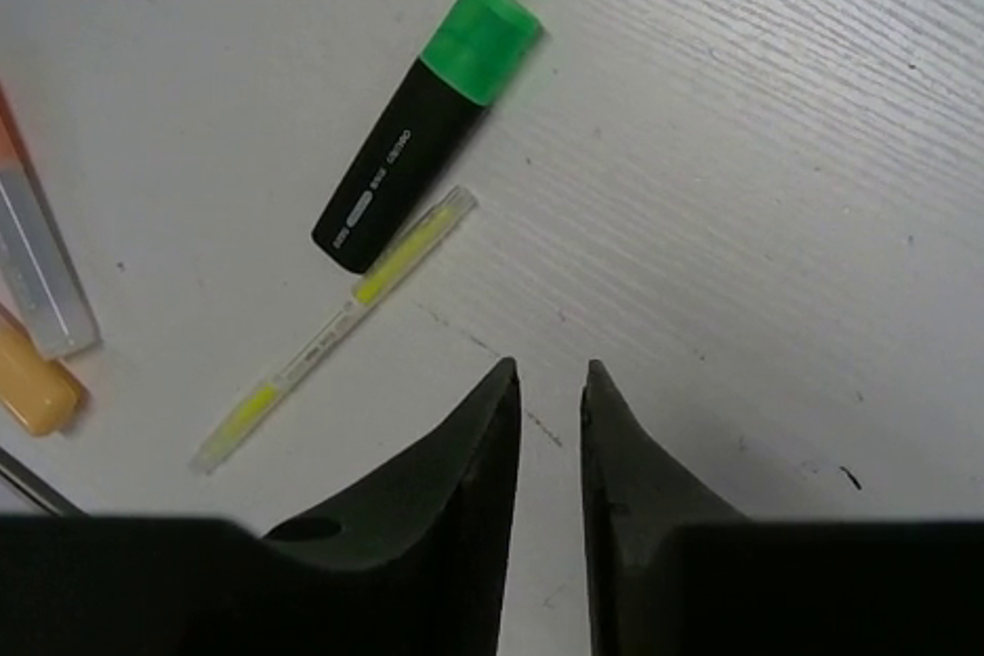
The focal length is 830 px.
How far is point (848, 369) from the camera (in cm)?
25.1
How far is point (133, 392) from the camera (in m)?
0.320
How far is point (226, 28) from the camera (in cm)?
29.3
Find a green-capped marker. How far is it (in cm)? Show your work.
Location: (474, 53)
Edges: (388, 105), (455, 149)
Size in pixels = √((455 - 388)² + (149 - 105)²) = 80 px
Real size ≈ 2.5 cm
Depth = focal length × real size / size in pixels = 830 × 2.5 / 80 = 25.9 cm
